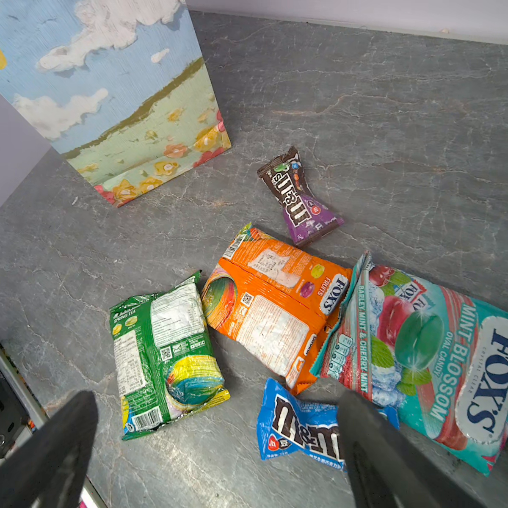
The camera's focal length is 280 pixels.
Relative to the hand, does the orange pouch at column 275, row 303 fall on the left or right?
right
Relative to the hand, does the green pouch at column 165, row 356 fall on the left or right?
left
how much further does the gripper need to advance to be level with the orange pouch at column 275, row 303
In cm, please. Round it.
roughly 18 cm
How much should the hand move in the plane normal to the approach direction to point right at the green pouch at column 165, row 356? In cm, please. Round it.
5 cm left, 15 cm down
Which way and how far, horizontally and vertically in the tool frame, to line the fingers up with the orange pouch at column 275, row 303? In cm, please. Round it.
6 cm right, 9 cm down
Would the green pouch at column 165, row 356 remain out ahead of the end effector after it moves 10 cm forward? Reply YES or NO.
YES
